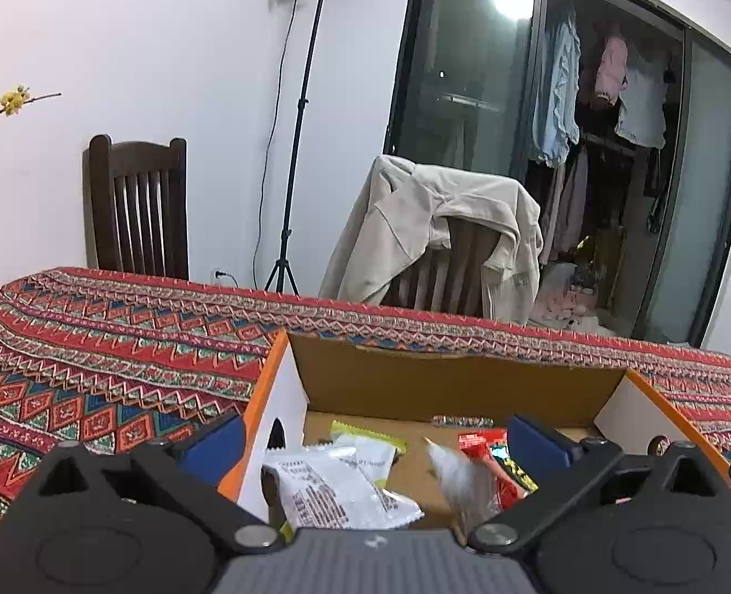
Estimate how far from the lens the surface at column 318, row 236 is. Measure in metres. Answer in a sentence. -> The surface at column 318, row 236 is at a depth of 1.79 m.
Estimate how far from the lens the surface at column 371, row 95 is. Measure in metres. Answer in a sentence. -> The surface at column 371, row 95 is at a depth of 1.66 m.
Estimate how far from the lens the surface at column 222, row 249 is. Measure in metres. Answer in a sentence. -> The surface at column 222, row 249 is at a depth of 1.42 m.
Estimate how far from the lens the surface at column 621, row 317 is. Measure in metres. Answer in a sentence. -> The surface at column 621, row 317 is at a depth of 2.99 m.
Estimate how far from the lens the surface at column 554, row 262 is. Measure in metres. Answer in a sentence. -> The surface at column 554, row 262 is at a depth of 3.46 m.
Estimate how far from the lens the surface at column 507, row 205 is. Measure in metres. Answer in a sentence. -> The surface at column 507, row 205 is at a depth of 1.07 m.
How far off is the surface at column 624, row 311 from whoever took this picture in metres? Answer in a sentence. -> The distance between the lens and the surface at column 624, row 311 is 3.04 m.
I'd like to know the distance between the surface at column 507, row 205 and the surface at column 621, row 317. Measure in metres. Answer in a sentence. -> The segment joining the surface at column 507, row 205 and the surface at column 621, row 317 has a length of 2.64 m.
